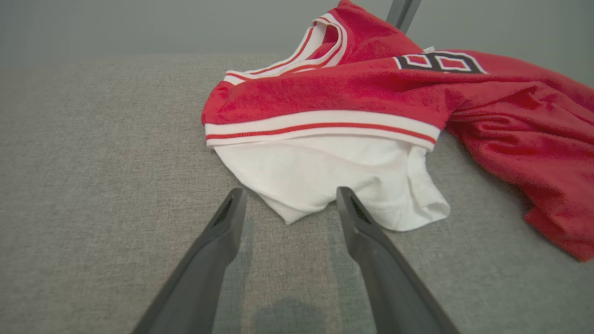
What's the depth to the surface at (52, 169), in cm?
=> 13.9 centimeters.
Work out how far the surface at (81, 240) is from the camera's viewpoint. Give it in cm.
=> 11.6 centimeters.
Taking 6 centimeters as the threshold, is the surface at (389, 178) beyond it from the camera?
=> Yes.
